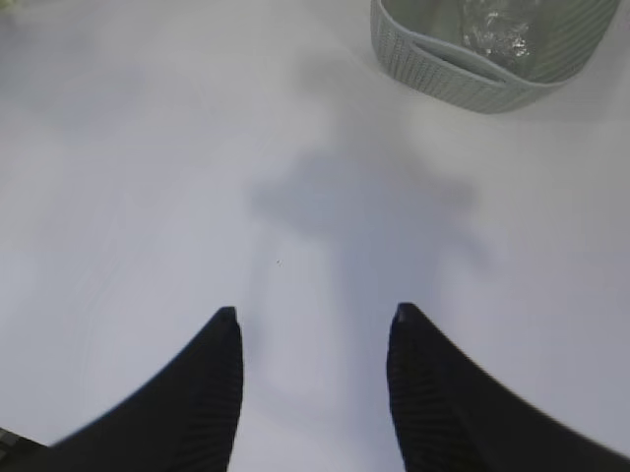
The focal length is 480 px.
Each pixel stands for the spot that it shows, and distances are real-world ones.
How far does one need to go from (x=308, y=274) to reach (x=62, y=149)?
0.22 m

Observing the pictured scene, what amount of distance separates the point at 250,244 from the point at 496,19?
0.28m

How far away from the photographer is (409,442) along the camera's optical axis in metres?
0.10

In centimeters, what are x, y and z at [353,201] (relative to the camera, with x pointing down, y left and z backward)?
(-1.3, -2.9, -38.3)

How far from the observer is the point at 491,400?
0.251ft

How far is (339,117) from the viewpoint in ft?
1.29

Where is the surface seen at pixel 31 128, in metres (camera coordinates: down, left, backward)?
(-0.071, 0.226, -0.387)

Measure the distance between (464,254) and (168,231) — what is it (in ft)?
0.76

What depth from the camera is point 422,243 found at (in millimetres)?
378

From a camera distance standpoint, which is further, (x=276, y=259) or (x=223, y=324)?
(x=276, y=259)

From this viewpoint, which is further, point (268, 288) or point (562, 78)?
point (268, 288)

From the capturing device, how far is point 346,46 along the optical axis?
0.40 metres

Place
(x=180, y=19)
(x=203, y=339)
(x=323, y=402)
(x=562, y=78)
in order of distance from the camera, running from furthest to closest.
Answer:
(x=180, y=19)
(x=323, y=402)
(x=562, y=78)
(x=203, y=339)

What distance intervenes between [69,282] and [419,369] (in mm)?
347

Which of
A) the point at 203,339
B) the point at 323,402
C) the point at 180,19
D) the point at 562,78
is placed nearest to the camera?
the point at 203,339

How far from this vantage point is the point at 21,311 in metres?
0.36

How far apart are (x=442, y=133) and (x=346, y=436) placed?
0.802 feet

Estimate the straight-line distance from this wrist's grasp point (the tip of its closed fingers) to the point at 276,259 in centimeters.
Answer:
25.5

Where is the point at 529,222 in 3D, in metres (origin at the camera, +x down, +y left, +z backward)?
(0.004, -0.167, -0.382)

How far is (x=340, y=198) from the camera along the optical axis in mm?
383

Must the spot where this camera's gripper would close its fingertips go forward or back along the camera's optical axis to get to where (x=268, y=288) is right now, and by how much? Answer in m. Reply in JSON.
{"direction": "forward", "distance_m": 0.250}

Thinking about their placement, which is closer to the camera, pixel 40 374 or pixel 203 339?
pixel 203 339

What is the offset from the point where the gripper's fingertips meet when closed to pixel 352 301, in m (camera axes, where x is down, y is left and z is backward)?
(0.039, -0.029, -0.249)

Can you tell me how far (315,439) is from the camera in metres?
0.35

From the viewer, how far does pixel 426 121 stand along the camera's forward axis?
394 mm

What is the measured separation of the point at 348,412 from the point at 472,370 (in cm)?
29.4

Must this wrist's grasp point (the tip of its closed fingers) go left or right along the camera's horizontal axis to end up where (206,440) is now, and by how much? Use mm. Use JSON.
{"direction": "left", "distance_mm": 18}
